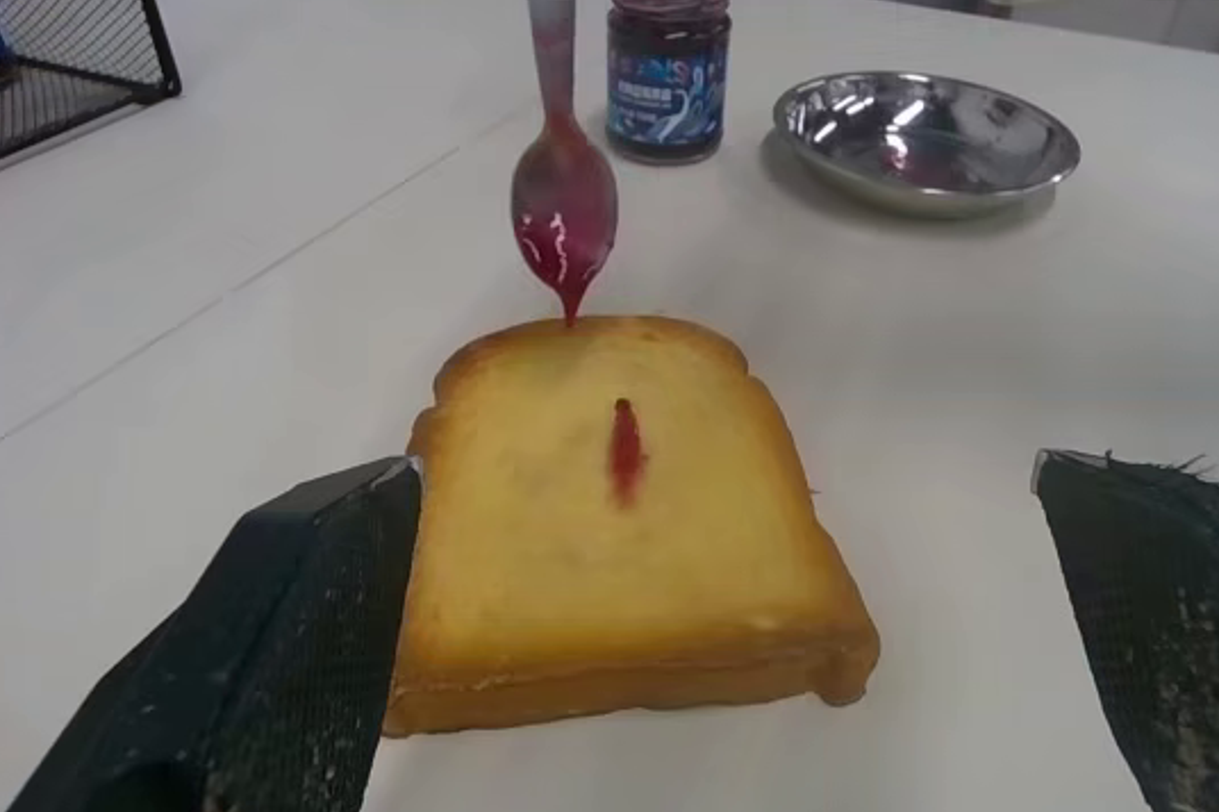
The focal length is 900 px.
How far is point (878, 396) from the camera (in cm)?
29.7
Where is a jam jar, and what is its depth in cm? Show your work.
Location: (669, 55)
Opposite edges: (607, 59), (725, 61)
Size in pixels = sqrt((725 - 607)**2 + (61 - 59)**2) = 118 px
Actual size ~ 5.3 cm
Depth = focal length * actual size / size in pixels = 900 * 5.3 / 118 = 40.4 cm
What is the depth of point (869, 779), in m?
0.195
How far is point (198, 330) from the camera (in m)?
0.313
